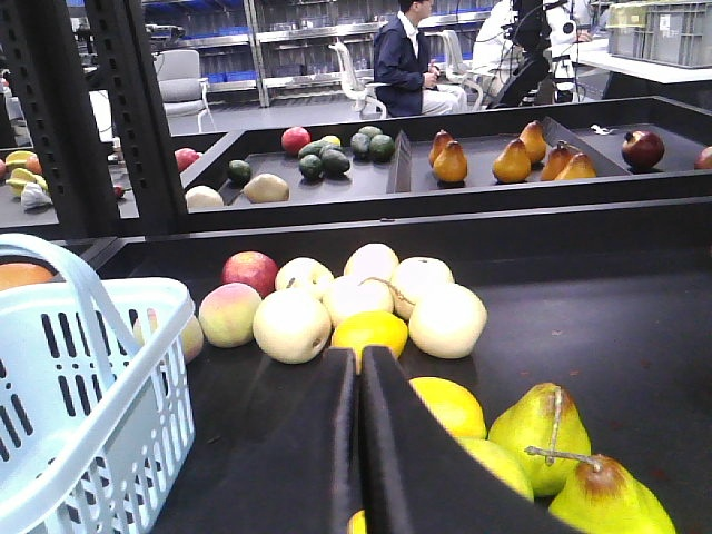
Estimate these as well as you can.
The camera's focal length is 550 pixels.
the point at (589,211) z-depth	0.79 metres.
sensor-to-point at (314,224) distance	0.93 metres.
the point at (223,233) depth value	0.84 metres.
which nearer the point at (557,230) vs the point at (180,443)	The point at (180,443).
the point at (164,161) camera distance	0.86 metres.
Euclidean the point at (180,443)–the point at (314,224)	0.51 metres.
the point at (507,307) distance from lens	0.70 metres.
